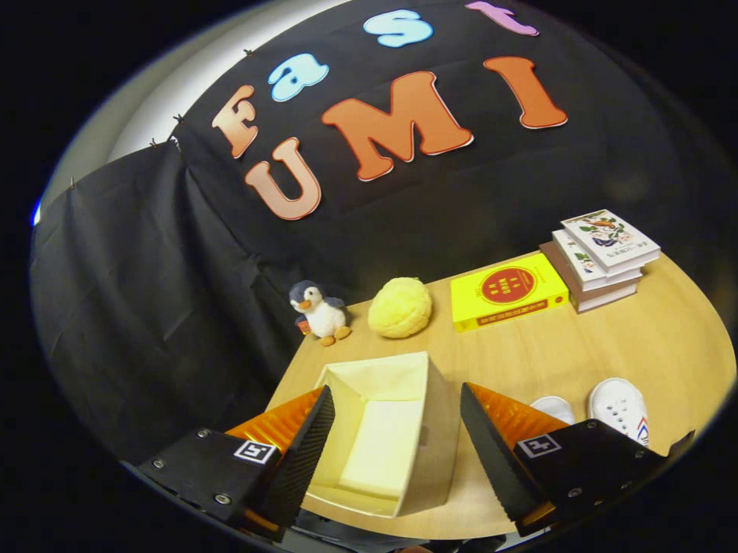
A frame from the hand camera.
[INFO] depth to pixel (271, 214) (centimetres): 93.5
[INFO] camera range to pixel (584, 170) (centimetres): 47.1
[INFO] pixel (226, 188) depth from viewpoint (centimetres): 92.1
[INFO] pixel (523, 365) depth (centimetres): 35.6
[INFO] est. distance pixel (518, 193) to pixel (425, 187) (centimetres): 28.1
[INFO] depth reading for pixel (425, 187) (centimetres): 69.9
